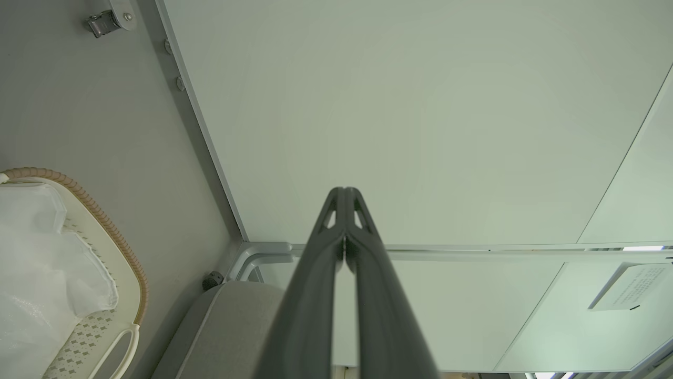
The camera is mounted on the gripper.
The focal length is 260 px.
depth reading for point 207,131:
70.2 centimetres
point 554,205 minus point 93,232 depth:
38.0 centimetres
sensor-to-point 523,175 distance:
68.3 centimetres
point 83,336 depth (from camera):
37.1 centimetres
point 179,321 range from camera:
68.6 centimetres
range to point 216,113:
67.3 centimetres
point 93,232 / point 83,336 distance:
17.6 centimetres
